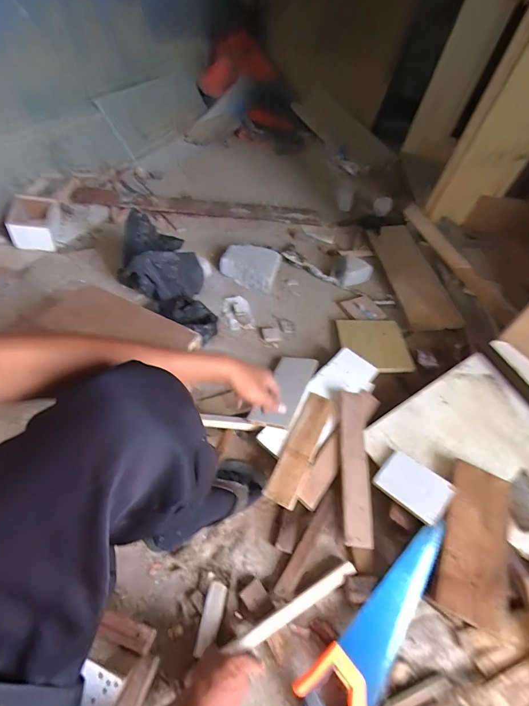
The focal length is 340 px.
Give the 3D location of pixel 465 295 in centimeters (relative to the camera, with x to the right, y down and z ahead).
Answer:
(82.7, -23.5, 138.9)

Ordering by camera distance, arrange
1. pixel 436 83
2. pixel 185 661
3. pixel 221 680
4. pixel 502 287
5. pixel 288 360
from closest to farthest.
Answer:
pixel 221 680
pixel 185 661
pixel 288 360
pixel 502 287
pixel 436 83

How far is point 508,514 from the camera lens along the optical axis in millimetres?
731

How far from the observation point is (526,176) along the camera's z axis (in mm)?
1537

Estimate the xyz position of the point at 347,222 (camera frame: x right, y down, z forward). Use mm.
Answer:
(398, -628, 1615)

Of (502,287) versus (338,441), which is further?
(502,287)

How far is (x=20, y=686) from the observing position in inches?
12.43

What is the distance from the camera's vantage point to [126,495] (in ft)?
0.898

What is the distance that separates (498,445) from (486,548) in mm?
243

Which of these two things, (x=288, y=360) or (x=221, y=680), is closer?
(x=221, y=680)

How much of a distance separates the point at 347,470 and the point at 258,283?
0.700 meters

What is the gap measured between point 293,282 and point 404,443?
2.321 ft

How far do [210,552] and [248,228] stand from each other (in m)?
1.194

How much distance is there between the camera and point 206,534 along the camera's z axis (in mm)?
712

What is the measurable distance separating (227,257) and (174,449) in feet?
3.304

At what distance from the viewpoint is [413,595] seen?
640 mm

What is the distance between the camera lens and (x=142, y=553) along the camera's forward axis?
69.7 centimetres

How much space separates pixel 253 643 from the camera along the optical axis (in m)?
0.584

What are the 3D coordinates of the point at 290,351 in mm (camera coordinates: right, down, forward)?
(81, -5, 1047)

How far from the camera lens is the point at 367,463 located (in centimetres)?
78.4

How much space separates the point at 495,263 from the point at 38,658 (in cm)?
167.5

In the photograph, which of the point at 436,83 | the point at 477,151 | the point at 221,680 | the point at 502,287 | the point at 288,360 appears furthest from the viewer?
the point at 436,83

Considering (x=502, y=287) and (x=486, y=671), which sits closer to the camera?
(x=486, y=671)
